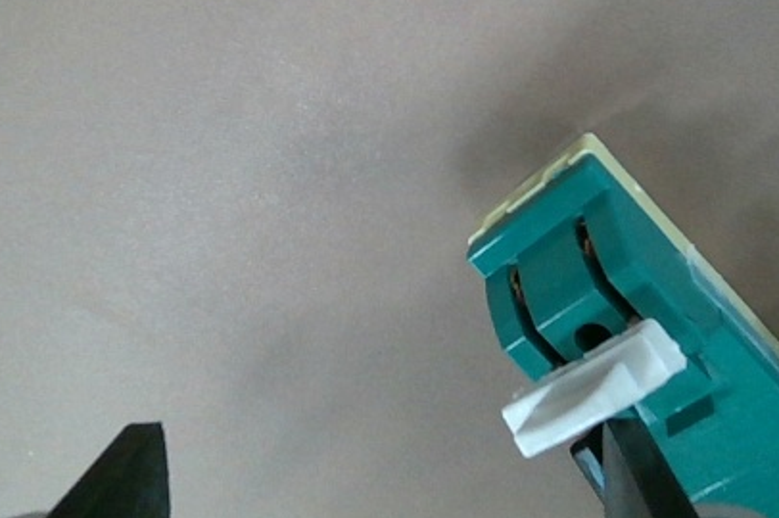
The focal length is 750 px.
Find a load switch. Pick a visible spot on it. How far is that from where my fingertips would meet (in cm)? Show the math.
Where the fingertips would meet: at (385, 432), depth ≈ 16.4 cm
Load switch: at (680, 353), depth ≈ 15.9 cm
Ahead = object depth − fingertip depth = 15.9 − 16.4 = -0.5 cm
Right of the fingertips ≈ 6.3 cm
Down from the fingertips ≈ -1.9 cm
Total distance = √(ahead² + right² + down²) = √((-0.5)² + 6.3² + (-1.9)²) = 6.6 cm
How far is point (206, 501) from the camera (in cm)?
28.4
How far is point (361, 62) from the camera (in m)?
0.213
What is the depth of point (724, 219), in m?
0.205
